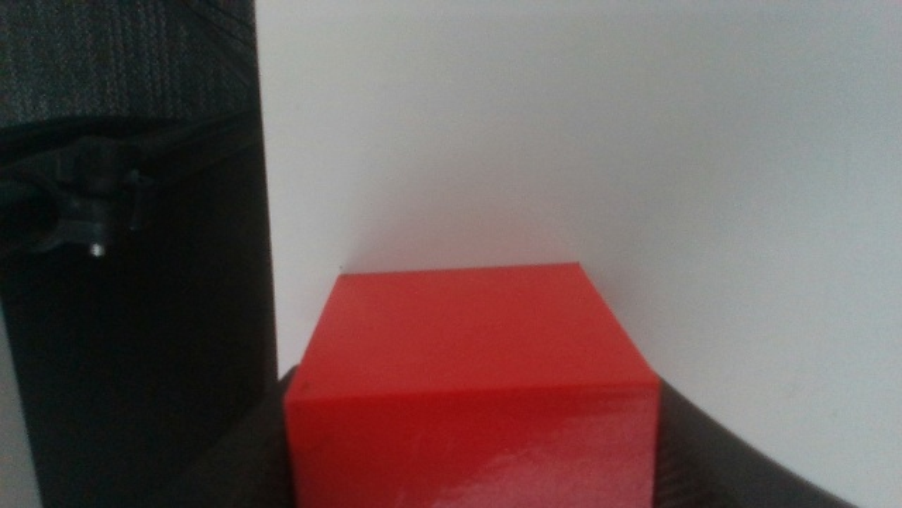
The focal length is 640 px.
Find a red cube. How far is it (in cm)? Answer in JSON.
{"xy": [471, 400], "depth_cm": 9.2}
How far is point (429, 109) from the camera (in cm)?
13.5
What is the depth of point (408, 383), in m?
0.10
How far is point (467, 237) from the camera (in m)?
0.14
